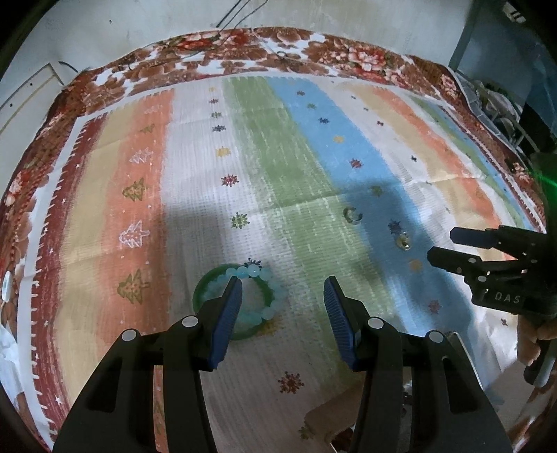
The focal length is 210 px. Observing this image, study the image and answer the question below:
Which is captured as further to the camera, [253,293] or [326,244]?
[326,244]

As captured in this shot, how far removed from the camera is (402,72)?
0.643m

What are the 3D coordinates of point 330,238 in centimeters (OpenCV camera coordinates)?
(5.3, 1.0, 23.6)

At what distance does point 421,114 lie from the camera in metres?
0.493

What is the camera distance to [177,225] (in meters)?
0.222

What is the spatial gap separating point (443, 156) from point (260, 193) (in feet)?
1.464

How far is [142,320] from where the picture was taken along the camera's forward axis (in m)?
0.162

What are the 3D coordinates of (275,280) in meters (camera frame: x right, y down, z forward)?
(-0.006, 0.049, 0.205)

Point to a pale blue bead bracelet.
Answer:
(259, 274)

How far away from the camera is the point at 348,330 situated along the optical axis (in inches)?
2.93

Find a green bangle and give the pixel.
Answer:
[200, 289]

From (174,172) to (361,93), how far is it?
52.0cm

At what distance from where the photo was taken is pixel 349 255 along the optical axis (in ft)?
0.748

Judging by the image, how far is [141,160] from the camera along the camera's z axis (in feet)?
0.866

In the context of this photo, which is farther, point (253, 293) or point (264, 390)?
point (253, 293)

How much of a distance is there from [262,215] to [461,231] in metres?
0.227

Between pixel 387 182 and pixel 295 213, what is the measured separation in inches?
6.36

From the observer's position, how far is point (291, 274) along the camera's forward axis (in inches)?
8.31
